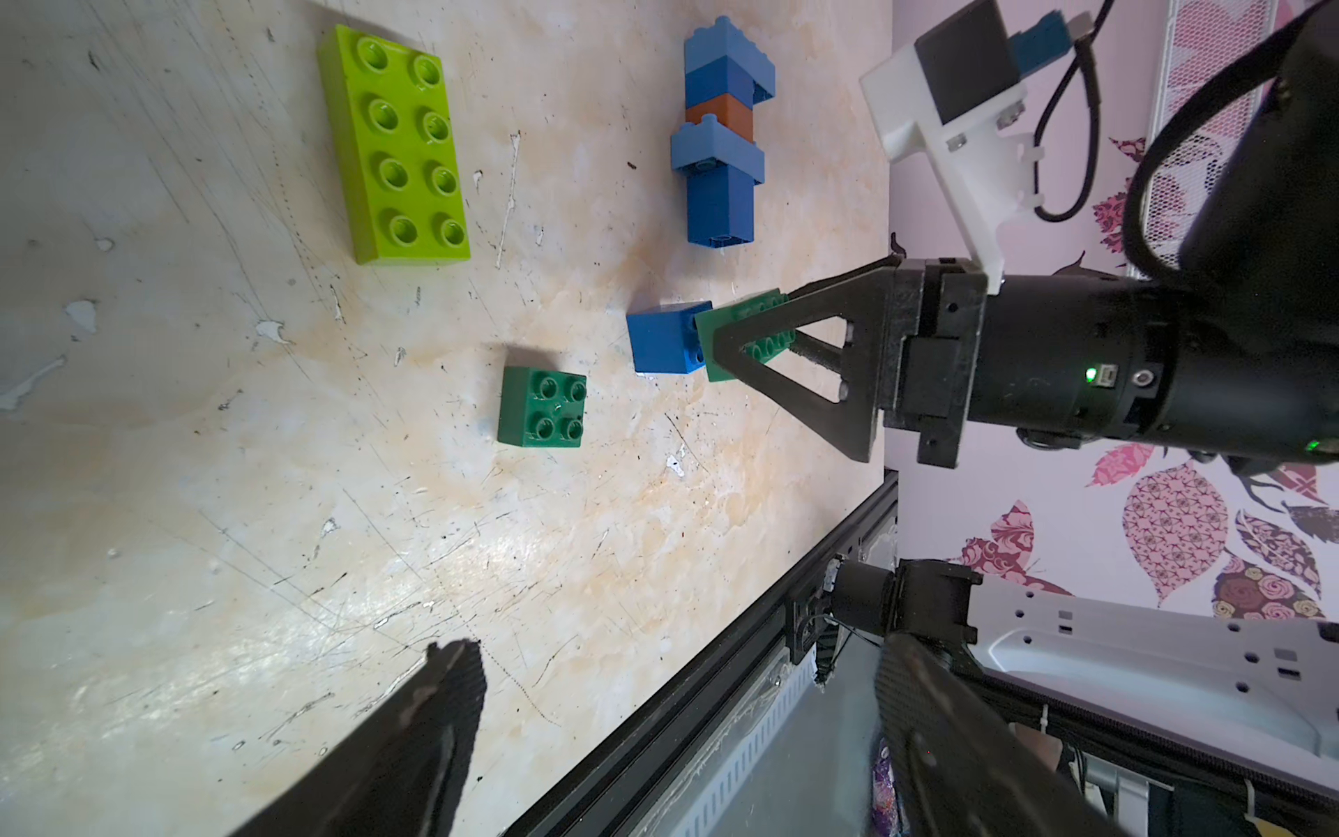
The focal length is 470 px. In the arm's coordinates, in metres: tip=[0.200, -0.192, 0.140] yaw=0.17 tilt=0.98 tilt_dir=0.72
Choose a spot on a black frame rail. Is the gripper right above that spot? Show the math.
Black frame rail: pixel (723, 653)
Going straight down, the gripper lands at: (405, 541)
Offset right in the picture ≈ 0.228 m
Offset up in the picture ≈ -0.137 m
Picture right, in the arm's axes = (cos(yaw), sin(yaw)) = (cos(0.17), sin(0.17)) = (0.986, 0.169)
Picture up, in the arm's axes = (-sin(yaw), cos(yaw)) = (-0.169, 0.986)
Move = offset right · picture right + offset up · picture up = 0.228 · (0.986, 0.169) + (-0.137) · (-0.169, 0.986) = (0.248, -0.097) m
Goal = tip + move = (0.200, -0.192) + (0.248, -0.097) = (0.448, -0.289) m
Length of the move = √(0.248² + (-0.097)²) = 0.266 m
Lined up (within 0.02 m)? 0.266 ≥ 0.02, so no
